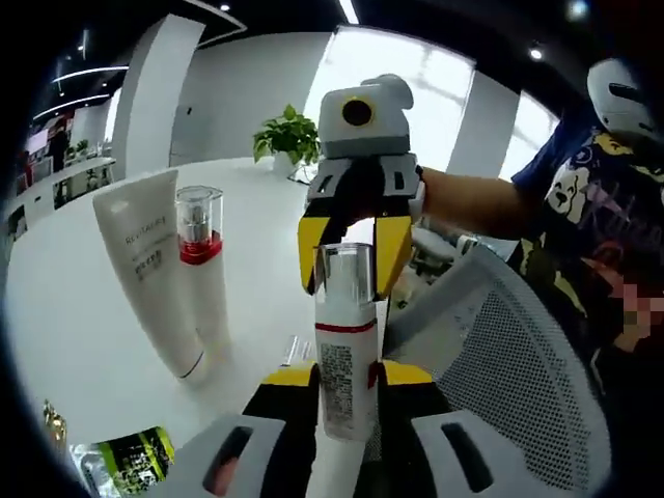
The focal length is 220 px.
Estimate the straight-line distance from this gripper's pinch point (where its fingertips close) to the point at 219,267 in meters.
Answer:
0.116

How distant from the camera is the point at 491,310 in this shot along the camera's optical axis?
193mm

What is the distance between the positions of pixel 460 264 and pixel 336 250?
0.228 m

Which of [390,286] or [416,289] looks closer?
[390,286]

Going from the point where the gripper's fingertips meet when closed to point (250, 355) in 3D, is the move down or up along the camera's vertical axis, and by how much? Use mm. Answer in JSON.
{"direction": "down", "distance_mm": 52}

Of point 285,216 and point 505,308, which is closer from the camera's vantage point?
point 505,308

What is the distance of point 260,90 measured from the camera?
1929 millimetres

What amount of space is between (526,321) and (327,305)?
19.1 cm

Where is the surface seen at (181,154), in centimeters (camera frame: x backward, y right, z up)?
(-233.3, -242.9, 163.0)

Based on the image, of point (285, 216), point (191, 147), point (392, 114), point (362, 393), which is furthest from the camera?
point (191, 147)

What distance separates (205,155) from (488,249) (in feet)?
10.908

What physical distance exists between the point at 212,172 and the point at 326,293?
1.054 m

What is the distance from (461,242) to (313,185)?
1.353 m

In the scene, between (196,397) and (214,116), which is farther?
(214,116)

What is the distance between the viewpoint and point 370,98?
13.3 cm

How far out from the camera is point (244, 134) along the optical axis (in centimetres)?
220.9

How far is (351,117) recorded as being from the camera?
0.145 meters

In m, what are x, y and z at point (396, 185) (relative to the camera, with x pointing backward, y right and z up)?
(-0.148, 0.039, 0.055)

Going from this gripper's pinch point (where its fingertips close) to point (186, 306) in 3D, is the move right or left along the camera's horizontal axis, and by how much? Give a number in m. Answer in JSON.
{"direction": "left", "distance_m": 0.116}

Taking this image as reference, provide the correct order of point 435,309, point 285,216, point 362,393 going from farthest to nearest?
point 285,216, point 435,309, point 362,393

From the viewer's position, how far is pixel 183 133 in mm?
2176

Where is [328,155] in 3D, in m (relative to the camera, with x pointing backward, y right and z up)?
(-0.180, -0.013, 0.096)

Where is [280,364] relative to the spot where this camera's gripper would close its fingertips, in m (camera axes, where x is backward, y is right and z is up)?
(-0.089, -0.064, -0.061)

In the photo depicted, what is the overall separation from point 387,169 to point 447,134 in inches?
96.48

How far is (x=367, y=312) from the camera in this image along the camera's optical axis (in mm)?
100

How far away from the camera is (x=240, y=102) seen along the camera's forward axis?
2002 millimetres

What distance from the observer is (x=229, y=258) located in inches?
13.73
